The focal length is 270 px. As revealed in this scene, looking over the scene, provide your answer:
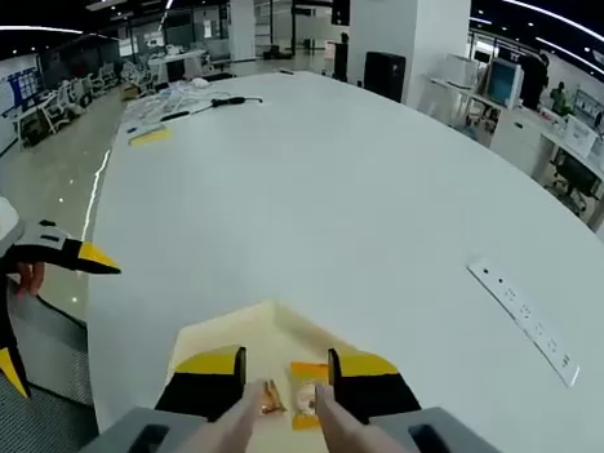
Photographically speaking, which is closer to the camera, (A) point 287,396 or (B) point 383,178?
(A) point 287,396

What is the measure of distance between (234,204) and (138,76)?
577.4cm

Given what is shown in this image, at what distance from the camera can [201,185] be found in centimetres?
54.3

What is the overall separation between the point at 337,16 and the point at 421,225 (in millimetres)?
3451

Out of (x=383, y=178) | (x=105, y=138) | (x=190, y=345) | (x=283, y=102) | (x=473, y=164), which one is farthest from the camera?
(x=105, y=138)

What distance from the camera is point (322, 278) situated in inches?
14.70

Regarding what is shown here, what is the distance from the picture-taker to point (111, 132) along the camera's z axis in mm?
3077

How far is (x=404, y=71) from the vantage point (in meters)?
2.254

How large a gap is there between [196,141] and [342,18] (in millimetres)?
3132

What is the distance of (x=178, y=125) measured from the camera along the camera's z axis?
32.54 inches

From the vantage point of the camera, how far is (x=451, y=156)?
0.702 metres

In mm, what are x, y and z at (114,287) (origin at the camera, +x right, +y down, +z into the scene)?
(-285, 92, 336)

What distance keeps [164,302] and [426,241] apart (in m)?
0.421

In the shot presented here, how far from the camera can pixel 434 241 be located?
0.433 metres

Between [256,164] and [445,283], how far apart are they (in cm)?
46.3

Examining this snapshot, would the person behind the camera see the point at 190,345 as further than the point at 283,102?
No

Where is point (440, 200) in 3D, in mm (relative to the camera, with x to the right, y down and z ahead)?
(297, -56, 528)

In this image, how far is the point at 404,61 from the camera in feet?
7.162

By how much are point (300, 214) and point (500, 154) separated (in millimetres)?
2130

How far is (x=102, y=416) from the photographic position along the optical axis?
193 millimetres

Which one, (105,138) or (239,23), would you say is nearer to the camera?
(105,138)

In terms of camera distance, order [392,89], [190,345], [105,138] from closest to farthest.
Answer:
1. [190,345]
2. [392,89]
3. [105,138]

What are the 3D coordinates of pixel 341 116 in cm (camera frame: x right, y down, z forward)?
(13.9, -38.1, 88.7)
